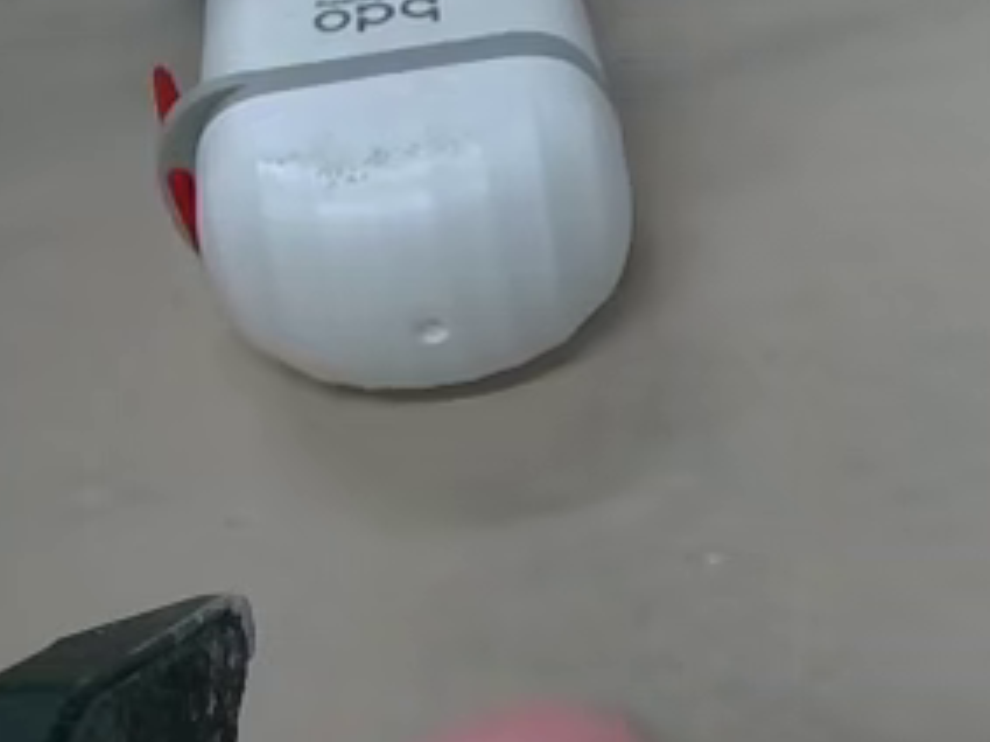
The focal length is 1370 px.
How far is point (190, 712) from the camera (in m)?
0.085
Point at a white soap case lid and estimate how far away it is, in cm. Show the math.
Pixel: (393, 148)
Edge pixels: (161, 183), (596, 62)
Apparent size = √((596 − 161)² + (183 − 62)²) = 452 px
Real size ≈ 7.0 cm
Depth = focal length × real size / apparent size = 1370 × 7.0 / 452 = 21.2 cm
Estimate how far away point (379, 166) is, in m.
0.194
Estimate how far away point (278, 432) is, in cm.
20.8
